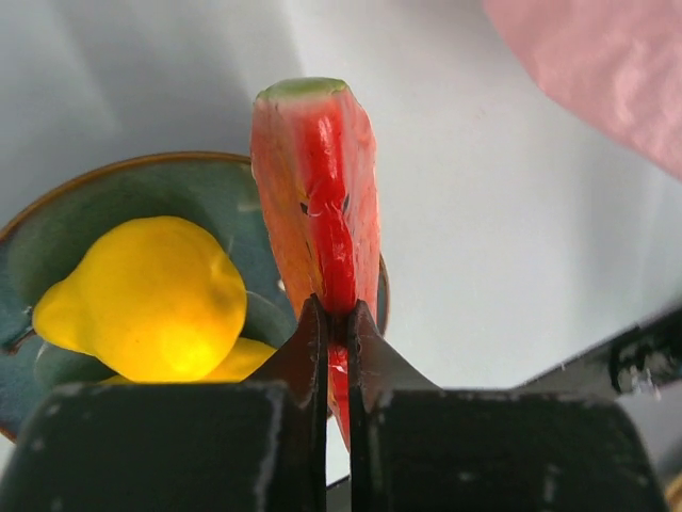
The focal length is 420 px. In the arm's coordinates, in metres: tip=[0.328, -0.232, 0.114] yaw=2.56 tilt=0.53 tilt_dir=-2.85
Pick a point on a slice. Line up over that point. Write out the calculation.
Slice: pixel (315, 192)
Spot straight below the gripper: (277, 207)
Gap right in the picture ≈ -0.013 m (measured parallel to the ground, though from here the point appears right of the landing spot)
Gap up in the picture ≈ 0.051 m
Picture right, in the arm's axes = (cos(yaw), sin(yaw)) = (cos(2.56), sin(2.56)) = (-0.836, 0.549)
Picture up, in the arm's axes = (-sin(yaw), cos(yaw)) = (-0.549, -0.836)
Move = gap right × picture right + gap up × picture up = -0.013 × (-0.836, 0.549) + 0.051 × (-0.549, -0.836) = (-0.017, -0.050) m
Goal = tip + move = (0.328, -0.232) + (-0.017, -0.050) = (0.311, -0.282) m
Distance to move = √((-0.017)² + (-0.050)²) = 0.053 m
Lined up already (within 0.02 m)? 0.053 ≥ 0.02, so no
